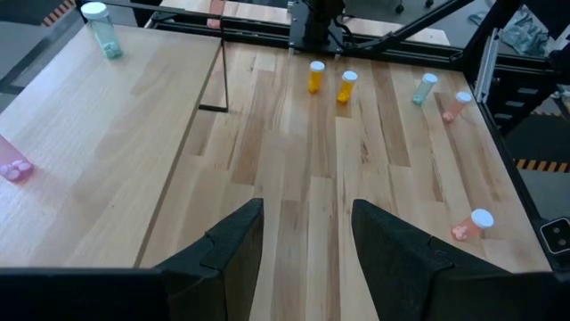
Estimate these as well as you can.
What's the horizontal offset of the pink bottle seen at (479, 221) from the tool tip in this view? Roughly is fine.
Right 25 cm.
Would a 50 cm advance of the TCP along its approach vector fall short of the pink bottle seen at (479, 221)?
No.
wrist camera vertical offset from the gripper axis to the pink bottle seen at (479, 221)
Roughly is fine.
Down 15 cm.
